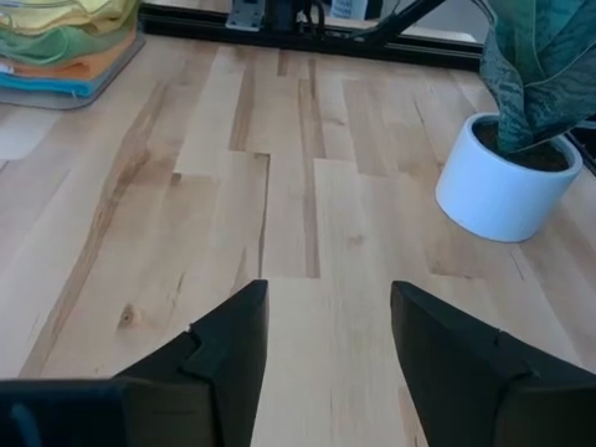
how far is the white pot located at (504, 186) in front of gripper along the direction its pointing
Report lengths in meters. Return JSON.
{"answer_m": 0.221}
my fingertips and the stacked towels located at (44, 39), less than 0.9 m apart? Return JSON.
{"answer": true}
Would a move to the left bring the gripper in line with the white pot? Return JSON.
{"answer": false}
